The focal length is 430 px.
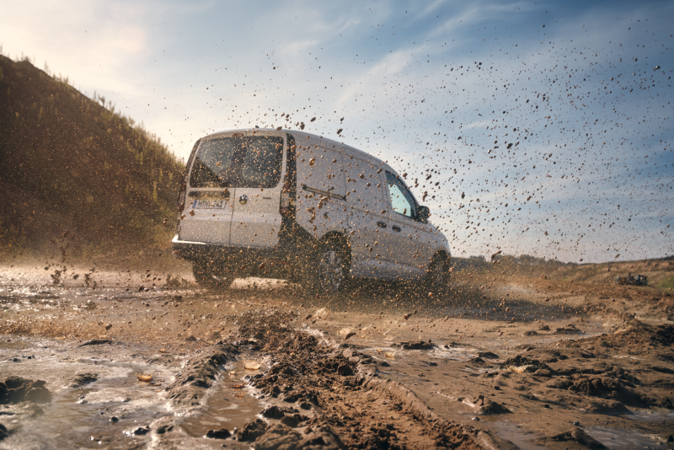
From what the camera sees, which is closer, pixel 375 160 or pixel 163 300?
pixel 163 300

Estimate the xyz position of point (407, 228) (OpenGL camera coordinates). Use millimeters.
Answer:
(1328, -72, -8023)

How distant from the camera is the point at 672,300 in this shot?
948 centimetres

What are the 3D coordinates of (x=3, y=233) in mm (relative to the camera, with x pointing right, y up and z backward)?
(-9027, -240, -11516)

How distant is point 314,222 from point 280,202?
597mm

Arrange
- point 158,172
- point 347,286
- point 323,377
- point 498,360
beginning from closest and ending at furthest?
point 323,377
point 498,360
point 347,286
point 158,172

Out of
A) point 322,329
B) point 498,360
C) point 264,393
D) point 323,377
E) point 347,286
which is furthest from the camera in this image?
point 347,286

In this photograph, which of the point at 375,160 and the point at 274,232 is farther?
the point at 375,160

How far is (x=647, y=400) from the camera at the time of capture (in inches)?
107

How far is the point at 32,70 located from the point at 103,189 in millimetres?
9545

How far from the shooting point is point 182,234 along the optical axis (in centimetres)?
654

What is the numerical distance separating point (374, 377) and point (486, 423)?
2.86ft

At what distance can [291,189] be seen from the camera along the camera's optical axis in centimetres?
591

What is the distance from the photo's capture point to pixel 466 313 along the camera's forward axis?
7105 millimetres

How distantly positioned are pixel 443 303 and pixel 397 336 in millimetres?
3958

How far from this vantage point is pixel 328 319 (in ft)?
17.8

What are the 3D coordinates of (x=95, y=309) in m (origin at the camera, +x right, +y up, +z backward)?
(-2.93, -1.03, -5.15)

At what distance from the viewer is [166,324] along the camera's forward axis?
4.57m

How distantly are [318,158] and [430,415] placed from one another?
4665 millimetres

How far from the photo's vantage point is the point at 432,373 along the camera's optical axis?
124 inches

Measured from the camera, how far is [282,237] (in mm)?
5867

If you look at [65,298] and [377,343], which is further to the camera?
[65,298]

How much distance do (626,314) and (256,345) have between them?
20.4 ft
